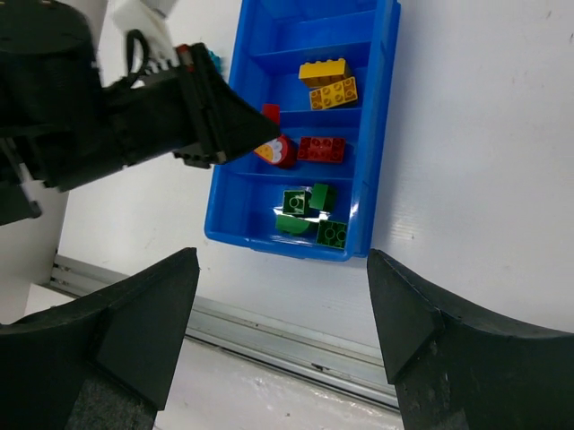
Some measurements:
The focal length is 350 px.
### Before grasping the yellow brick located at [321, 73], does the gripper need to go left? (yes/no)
no

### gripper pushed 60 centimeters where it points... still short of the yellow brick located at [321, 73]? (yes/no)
no

